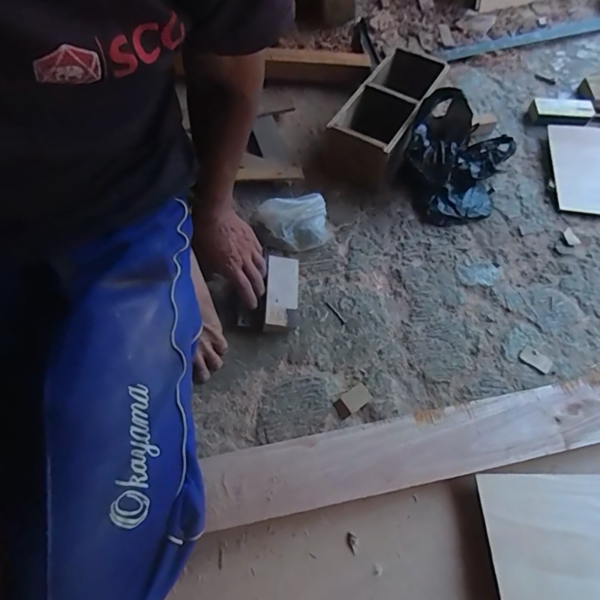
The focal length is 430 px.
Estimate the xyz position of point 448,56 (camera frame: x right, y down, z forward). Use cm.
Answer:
(35.9, -59.0, 104.7)

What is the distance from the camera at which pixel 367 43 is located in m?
1.009

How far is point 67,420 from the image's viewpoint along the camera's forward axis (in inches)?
13.37

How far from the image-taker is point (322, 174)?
87.7 centimetres

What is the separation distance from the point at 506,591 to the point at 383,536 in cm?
13.1

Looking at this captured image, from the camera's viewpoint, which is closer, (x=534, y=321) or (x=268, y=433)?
(x=268, y=433)

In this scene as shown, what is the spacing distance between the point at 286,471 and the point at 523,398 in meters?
0.316

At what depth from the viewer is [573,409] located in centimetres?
54.3

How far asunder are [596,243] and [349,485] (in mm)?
680

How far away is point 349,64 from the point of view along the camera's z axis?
0.964 metres

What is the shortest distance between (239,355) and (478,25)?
1025mm

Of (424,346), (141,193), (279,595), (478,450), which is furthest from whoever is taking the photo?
(424,346)

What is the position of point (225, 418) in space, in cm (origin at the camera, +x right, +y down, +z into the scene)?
(-10.8, 17.1, 62.7)

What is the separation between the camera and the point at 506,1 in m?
1.216

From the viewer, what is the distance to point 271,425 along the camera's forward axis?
62.0 centimetres

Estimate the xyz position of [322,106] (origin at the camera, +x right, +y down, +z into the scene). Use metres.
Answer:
(0.050, -0.426, 0.948)

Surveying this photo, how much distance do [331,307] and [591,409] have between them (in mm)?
380

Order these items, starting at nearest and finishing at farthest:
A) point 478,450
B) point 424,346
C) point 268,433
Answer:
point 478,450
point 268,433
point 424,346

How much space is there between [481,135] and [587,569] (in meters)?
0.804

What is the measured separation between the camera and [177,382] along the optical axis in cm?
41.4

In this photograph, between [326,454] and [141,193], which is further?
[326,454]

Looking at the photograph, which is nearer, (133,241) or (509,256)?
(133,241)

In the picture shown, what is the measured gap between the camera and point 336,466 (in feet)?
1.640
